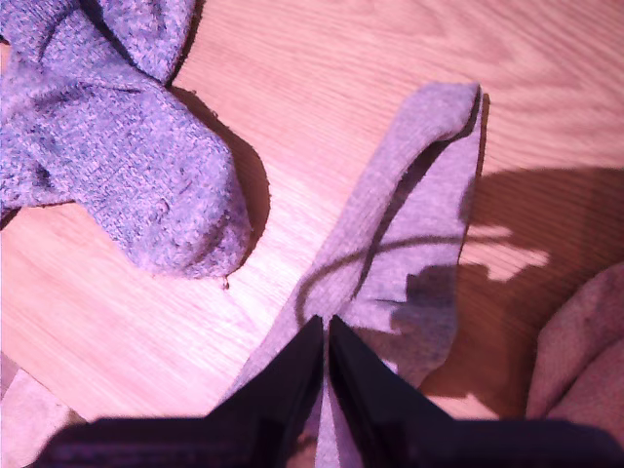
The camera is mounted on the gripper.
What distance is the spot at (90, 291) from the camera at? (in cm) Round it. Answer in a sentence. Along the camera's viewing axis, the spot at (90, 291) is 25 cm out.
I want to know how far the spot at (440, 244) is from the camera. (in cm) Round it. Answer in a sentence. In this image, the depth of the spot at (440, 244) is roughly 22 cm.
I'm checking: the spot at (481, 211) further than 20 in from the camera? no
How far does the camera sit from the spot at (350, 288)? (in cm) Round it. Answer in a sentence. The camera is separated from the spot at (350, 288) by 22 cm.
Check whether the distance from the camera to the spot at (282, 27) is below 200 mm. no
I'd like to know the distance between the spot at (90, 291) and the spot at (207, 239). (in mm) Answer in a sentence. Taking depth into account, the spot at (90, 291) and the spot at (207, 239) are 96 mm apart.
